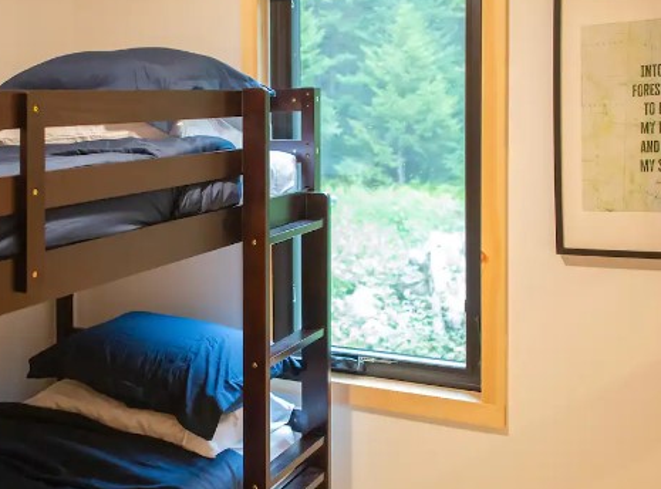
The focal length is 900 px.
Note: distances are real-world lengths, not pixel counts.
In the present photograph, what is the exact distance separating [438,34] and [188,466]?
1.41 metres

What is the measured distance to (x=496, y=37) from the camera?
2.45 m

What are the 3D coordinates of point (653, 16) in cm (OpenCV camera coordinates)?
(78, -55, 227)

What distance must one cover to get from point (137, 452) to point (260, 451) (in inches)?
13.8

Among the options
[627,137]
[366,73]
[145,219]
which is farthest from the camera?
[366,73]

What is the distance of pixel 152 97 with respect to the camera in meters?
1.77

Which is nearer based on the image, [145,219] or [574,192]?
[145,219]

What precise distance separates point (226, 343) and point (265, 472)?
0.44 m

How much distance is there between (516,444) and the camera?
2527 mm

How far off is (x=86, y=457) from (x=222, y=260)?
0.86m

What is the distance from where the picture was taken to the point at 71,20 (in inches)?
124

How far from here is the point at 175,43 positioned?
2.95 meters

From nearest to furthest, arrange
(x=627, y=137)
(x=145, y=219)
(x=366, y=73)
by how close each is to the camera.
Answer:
(x=145, y=219)
(x=627, y=137)
(x=366, y=73)

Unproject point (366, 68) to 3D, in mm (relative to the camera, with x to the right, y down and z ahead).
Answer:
(105, -531, 2746)

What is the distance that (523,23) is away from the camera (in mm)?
2433

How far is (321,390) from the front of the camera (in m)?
2.59

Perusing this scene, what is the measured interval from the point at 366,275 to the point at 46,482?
115 centimetres

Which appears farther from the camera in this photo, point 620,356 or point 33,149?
point 620,356

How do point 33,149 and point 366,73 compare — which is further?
point 366,73

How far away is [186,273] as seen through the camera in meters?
2.98

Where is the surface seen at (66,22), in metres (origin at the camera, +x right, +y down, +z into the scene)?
(-0.94, -0.79, 3.13)

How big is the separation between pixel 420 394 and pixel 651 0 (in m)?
1.20

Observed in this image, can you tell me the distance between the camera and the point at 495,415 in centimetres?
253
